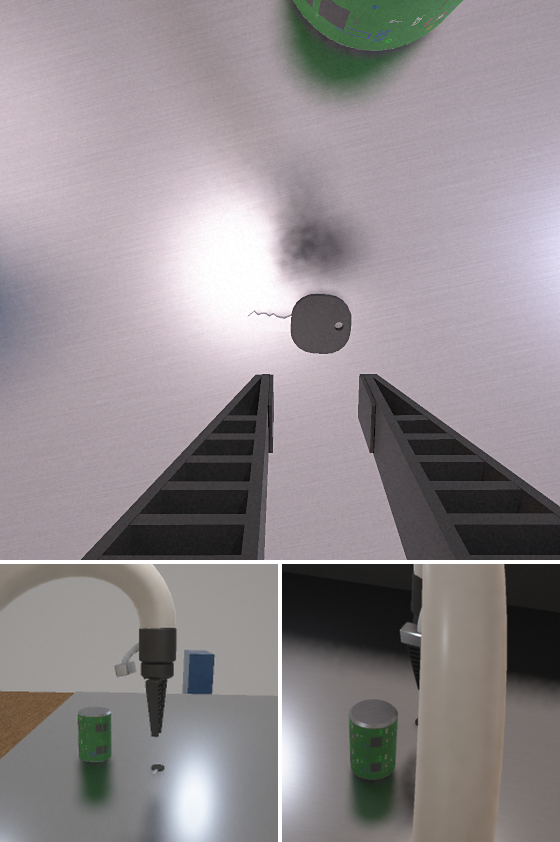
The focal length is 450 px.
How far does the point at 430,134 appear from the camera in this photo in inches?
7.33

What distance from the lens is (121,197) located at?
7.64 inches

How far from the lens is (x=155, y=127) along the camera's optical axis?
0.615 feet

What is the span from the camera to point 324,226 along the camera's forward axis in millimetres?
195

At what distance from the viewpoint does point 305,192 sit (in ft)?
0.63

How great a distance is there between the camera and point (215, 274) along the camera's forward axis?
0.20 meters

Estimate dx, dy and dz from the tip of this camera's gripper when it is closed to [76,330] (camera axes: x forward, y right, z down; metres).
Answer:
(0.079, -0.104, -0.010)

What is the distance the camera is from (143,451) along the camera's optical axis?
0.727ft

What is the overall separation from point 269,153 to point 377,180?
1.85 inches

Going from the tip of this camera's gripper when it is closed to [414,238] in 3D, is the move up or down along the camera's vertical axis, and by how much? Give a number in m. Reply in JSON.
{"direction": "up", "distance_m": 0.051}

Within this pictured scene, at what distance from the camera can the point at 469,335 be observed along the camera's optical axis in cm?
20.5

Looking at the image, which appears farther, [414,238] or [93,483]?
[93,483]

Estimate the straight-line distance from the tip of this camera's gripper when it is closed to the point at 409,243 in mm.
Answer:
95

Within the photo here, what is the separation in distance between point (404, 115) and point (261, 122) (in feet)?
0.19

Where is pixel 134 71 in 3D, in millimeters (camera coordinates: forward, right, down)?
(183, -59, -85)

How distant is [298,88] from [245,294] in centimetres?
9.0

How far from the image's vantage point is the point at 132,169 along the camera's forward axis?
191mm

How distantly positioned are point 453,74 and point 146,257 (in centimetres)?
14.9

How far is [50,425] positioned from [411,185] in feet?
0.66

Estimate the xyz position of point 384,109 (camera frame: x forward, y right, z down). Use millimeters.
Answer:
(184, 43, -70)

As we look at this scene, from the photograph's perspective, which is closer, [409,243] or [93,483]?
[409,243]

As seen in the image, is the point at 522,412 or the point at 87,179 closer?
the point at 87,179

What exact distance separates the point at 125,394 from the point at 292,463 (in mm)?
88

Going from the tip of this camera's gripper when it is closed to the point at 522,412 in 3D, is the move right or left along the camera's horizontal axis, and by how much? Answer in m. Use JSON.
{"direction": "right", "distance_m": 0.104}

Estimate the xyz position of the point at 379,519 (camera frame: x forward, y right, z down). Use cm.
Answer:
(22.8, 5.0, 12.1)
